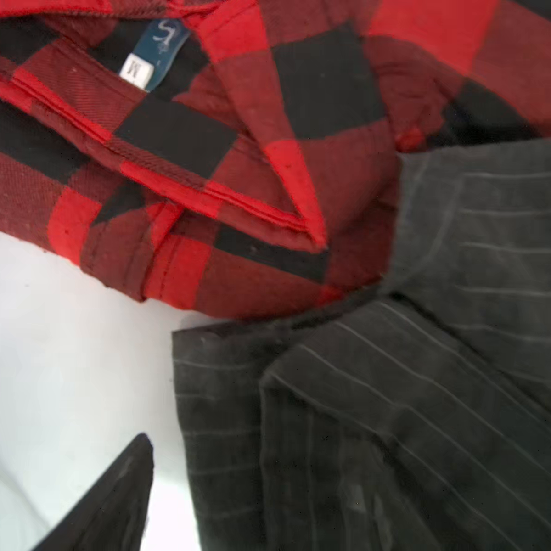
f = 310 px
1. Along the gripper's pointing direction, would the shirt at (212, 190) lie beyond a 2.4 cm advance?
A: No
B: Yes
B: Yes
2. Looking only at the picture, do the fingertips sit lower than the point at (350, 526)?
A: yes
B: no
B: no
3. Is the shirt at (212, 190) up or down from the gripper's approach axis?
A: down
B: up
B: up
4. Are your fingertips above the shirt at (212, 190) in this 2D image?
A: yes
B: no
B: no
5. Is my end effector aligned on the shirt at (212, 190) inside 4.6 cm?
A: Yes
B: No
B: No
